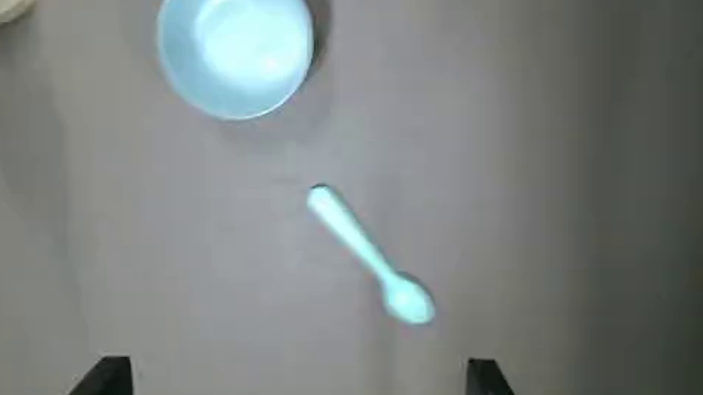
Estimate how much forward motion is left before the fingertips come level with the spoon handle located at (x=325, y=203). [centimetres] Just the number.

34.9

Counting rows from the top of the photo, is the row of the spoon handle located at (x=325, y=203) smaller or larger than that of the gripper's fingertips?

smaller

